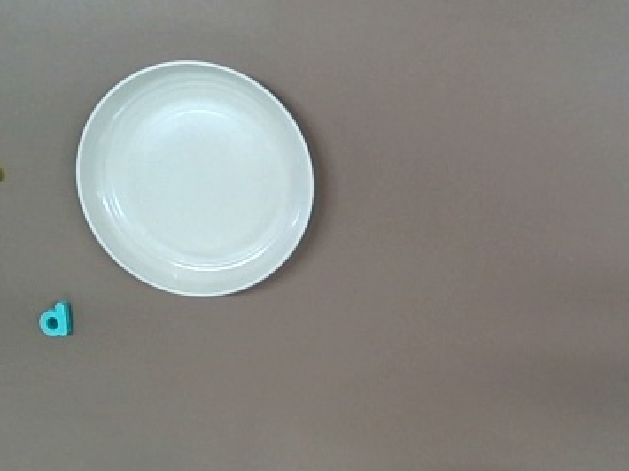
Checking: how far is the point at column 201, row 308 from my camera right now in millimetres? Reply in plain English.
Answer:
The depth at the point at column 201, row 308 is 644 mm.
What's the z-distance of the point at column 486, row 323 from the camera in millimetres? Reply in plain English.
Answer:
In this image, the depth of the point at column 486, row 323 is roughly 616 mm.
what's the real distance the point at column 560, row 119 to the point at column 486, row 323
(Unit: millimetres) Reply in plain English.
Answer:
As the crow flies, the point at column 560, row 119 to the point at column 486, row 323 is 194 mm.
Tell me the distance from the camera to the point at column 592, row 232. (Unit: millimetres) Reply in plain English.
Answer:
The point at column 592, row 232 appears at a camera distance of 587 mm.
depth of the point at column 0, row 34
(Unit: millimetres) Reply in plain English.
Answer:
The point at column 0, row 34 has a depth from the camera of 611 mm.
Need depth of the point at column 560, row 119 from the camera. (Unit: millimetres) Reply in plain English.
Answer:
From the viewpoint of this photo, the point at column 560, row 119 is 571 mm away.
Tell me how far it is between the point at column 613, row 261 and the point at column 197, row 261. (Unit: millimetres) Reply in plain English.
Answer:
The 3D distance between the point at column 613, row 261 and the point at column 197, row 261 comes to 374 mm.
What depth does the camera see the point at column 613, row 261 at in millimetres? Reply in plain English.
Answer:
Measured from the camera, the point at column 613, row 261 is 590 mm away.
